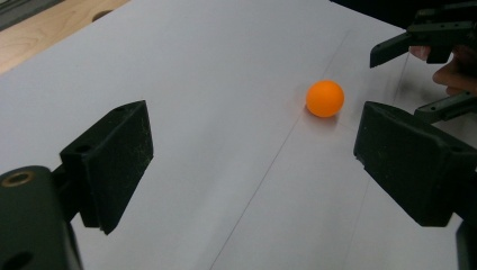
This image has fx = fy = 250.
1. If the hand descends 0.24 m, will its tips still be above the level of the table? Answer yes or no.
no
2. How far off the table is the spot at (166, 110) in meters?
Its height is 0.000 m.
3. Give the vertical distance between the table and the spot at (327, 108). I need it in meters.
It's 0.025 m up.
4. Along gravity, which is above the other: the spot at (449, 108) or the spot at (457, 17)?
It's the spot at (457, 17).
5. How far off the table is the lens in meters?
The camera is at 0.215 m.
